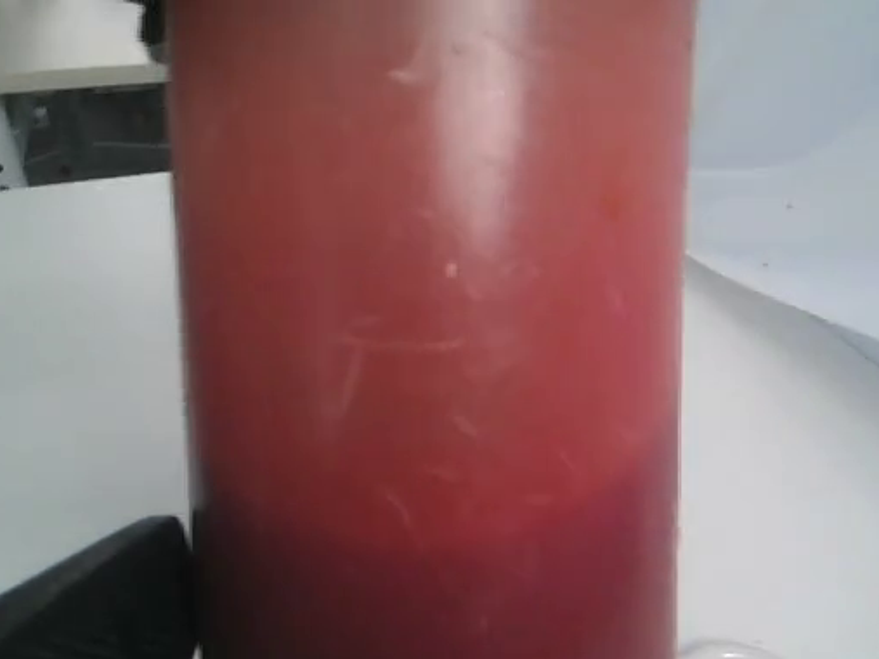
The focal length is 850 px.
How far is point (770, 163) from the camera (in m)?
0.578
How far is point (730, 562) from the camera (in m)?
0.416
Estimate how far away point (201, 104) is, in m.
0.090
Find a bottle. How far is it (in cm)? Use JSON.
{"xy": [430, 347], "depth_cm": 8.8}
